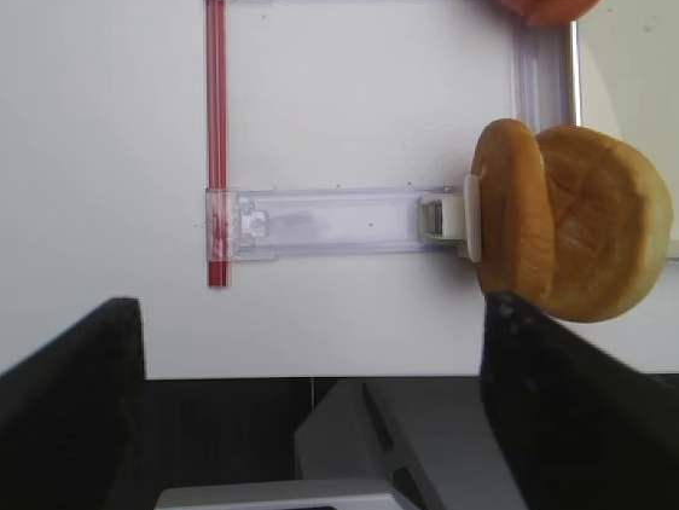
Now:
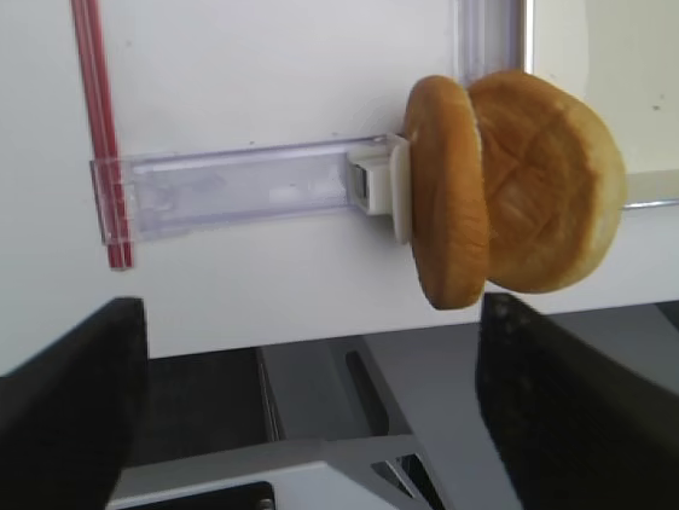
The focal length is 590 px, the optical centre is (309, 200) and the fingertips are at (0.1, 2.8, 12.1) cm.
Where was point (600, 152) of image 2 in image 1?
[645, 177]
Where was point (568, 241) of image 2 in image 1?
[624, 261]
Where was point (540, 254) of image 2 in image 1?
[599, 279]
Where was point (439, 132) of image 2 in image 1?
[507, 152]
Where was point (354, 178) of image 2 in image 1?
[427, 218]
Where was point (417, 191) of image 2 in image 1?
[485, 220]
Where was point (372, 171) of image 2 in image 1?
[446, 201]
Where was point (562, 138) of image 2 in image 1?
[612, 170]
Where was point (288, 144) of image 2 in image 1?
[369, 188]
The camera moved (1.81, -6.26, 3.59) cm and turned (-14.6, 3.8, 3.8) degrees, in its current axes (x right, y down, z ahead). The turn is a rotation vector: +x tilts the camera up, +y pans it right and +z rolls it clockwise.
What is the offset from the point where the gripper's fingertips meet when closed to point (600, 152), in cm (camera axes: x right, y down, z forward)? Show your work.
Same point in image 1: (645, 177)
Lens distortion: small
Corrected for the turn = (645, 177) rotated by (14.6, -3.8, -3.8) degrees = (602, 3)
Shift in y = 3 − 152 = -149 px
Pixels from centre = 3 − 200 = -197 px
Depth = (focal length × move down − pixels from centre × move ahead) / shift = (590 × (-6.26) − (-197) × 3.59) / (-149) = (-3693.4 − (-707.23)) / (-149) = -2986.17 / (-149) = 20.0 cm
Right of the camera = (x − centre x) × depth / focal length = (600 − 309) × 20.0 / 590 = 9.9 cm
Down from the camera = (y − centre y) × depth / focal length = (152 − 200) × 20.0 / 590 = -1.6 cm
Offset = (right, down, depth) − fingertips = (9.9, -1.6, 20.0) − (0.1, 2.8, 12.1) = (9.8, -4.4, 7.9) cm
Would the fingertips close on that exact spot? no
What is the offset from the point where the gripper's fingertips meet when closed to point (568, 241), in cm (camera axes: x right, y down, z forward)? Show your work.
Same point in image 1: (624, 261)
Lens distortion: small
Corrected for the turn = (624, 261) rotated by (14.6, -3.8, -3.8) degrees = (577, 91)
Shift in y = 91 − 241 = -150 px
Pixels from centre = 91 − 200 = -109 px
Depth = (focal length × move down − pixels from centre × move ahead) / shift = (590 × (-6.26) − (-109) × 3.59) / (-150) = (-3693.4 − (-391.31)) / (-150) = -3302.09 / (-150) = 22.0 cm
Right of the camera = (x − centre x) × depth / focal length = (568 − 309) × 22.0 / 590 = 9.7 cm
Down from the camera = (y − centre y) × depth / focal length = (241 − 200) × 22.0 / 590 = 1.5 cm
Offset = (right, down, depth) − fingertips = (9.7, 1.5, 22.0) − (0.1, 2.8, 12.1) = (9.6, -1.3, 9.9) cm
Would the fingertips close on that exact spot? no
